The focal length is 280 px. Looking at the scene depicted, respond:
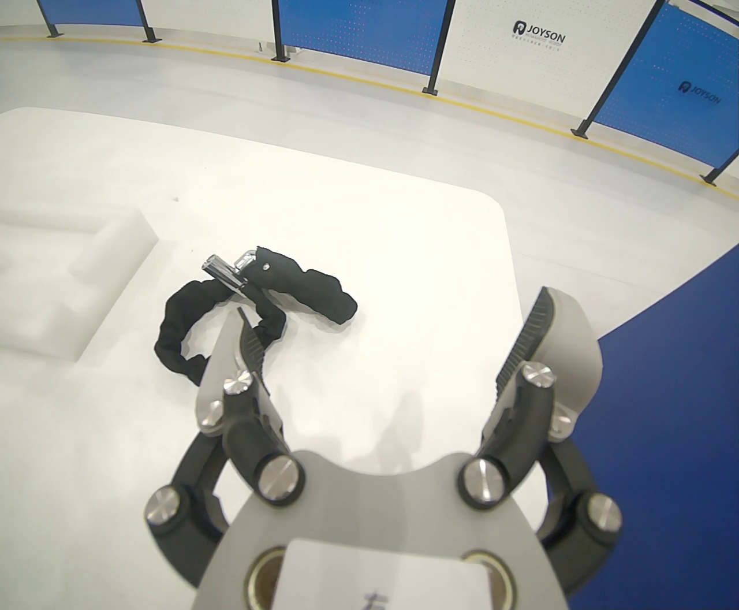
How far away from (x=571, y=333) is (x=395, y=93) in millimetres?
3098

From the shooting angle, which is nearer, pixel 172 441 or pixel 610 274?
pixel 172 441

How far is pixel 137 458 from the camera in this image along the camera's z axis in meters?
0.20

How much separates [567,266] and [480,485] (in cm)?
165.6

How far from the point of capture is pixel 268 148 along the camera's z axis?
18.49 inches

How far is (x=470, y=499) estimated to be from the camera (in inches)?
2.12

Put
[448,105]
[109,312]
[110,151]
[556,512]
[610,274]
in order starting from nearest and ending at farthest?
[556,512], [109,312], [110,151], [610,274], [448,105]

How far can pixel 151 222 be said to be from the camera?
13.37 inches

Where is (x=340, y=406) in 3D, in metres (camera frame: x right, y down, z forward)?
(-0.027, 0.101, 0.246)

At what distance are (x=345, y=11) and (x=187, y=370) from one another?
3.35m

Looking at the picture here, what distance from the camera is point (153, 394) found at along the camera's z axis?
228mm

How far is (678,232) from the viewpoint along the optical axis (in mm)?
1755

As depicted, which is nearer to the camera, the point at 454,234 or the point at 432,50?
the point at 454,234

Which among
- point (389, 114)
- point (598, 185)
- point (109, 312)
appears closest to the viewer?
point (109, 312)

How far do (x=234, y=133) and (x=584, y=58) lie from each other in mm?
2889

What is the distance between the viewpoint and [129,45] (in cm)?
264.3

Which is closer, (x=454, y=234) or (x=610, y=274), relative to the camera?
(x=454, y=234)

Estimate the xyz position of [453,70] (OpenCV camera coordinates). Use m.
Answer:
(0.768, -2.084, 2.522)

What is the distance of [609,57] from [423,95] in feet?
5.17

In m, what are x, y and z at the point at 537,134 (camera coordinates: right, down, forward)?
(1.479, -1.411, 2.405)

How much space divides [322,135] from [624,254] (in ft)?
6.64

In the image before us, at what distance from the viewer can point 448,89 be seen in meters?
2.65

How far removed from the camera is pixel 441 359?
0.29 meters
